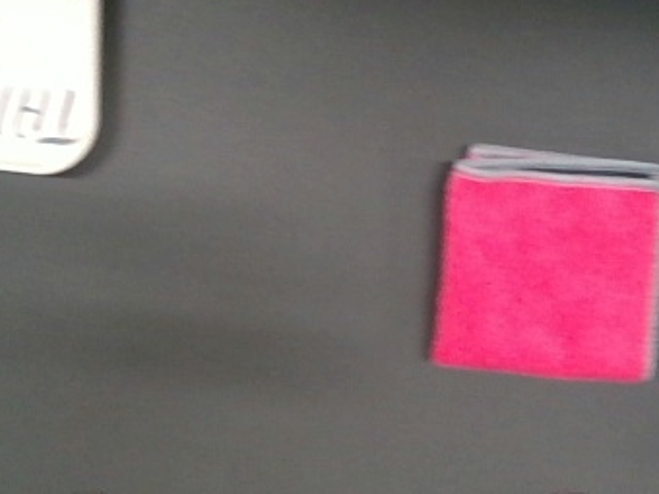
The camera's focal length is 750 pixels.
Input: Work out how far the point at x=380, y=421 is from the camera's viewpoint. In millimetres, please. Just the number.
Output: 443
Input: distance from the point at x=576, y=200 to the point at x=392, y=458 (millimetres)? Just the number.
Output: 186
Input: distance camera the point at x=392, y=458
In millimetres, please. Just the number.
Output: 447
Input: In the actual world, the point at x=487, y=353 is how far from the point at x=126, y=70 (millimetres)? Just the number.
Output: 254
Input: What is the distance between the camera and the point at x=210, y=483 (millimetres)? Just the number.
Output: 463
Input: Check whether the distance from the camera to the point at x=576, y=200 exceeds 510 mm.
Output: No.
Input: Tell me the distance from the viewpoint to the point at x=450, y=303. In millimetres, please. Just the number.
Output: 410
